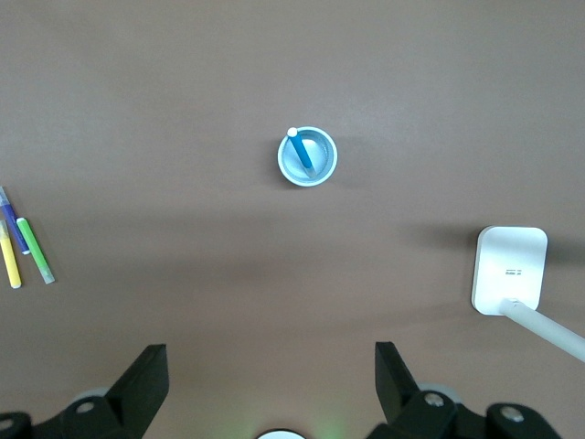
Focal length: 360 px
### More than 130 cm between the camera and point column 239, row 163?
No

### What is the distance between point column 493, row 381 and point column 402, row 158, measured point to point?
Just about 47.4 cm.

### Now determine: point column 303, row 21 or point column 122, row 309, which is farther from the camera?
It's point column 122, row 309.

